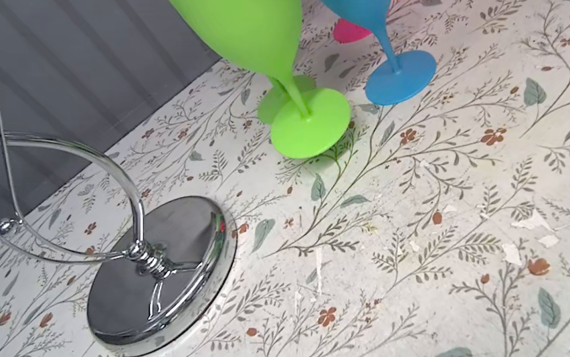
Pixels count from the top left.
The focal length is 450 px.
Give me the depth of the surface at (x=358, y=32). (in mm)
Approximately 542 mm.

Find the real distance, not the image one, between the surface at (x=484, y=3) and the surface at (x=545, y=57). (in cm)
I get 12.2 cm.

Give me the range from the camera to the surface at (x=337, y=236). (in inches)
I'd estimate 14.0 in.

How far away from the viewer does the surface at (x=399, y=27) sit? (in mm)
503 mm or so.

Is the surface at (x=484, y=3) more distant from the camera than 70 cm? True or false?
false

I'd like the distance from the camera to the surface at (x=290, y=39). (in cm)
Roughly 34.5 cm from the viewpoint.

